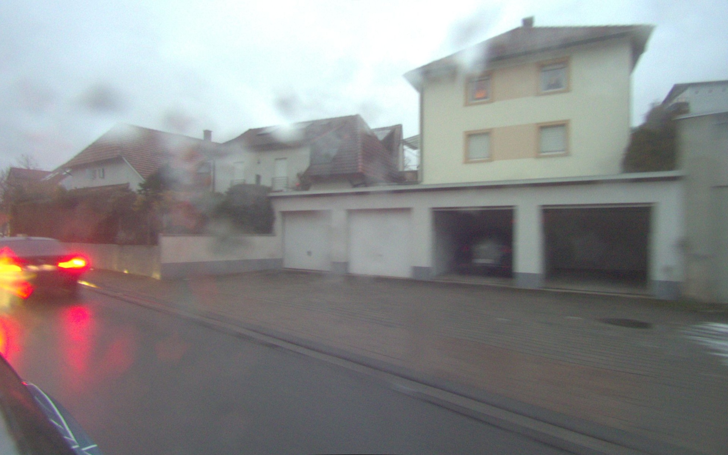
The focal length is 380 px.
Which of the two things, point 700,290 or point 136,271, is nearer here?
point 700,290

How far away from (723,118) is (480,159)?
11.2 meters

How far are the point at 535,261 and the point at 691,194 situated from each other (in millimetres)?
3392

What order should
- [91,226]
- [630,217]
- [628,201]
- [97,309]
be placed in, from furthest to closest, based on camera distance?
[91,226] → [630,217] → [628,201] → [97,309]

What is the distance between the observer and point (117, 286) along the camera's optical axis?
1073cm

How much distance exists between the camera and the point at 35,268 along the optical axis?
24.7 feet

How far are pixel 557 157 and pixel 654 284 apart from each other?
8.34 metres

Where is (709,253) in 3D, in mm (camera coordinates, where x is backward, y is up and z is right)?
(-7880, -542, 7306)

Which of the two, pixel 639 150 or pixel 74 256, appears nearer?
pixel 74 256

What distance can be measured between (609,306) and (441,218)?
5.51 metres

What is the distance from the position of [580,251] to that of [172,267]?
46.7ft

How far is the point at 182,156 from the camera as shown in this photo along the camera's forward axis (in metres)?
34.7

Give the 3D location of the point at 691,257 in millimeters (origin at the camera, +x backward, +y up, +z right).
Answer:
(-8071, -641, 7109)

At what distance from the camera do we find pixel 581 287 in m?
9.82

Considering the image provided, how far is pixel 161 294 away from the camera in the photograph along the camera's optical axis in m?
11.3

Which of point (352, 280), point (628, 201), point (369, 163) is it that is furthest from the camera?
point (369, 163)

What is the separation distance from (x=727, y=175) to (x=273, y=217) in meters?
12.4

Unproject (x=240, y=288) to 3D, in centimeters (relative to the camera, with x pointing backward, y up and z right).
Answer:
(-1019, -163, -318)

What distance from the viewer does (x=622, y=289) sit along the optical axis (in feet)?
31.6

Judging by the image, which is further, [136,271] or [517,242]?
[136,271]

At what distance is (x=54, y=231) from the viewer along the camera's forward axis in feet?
61.8

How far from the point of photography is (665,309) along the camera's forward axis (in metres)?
7.68

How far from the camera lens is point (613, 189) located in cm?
879
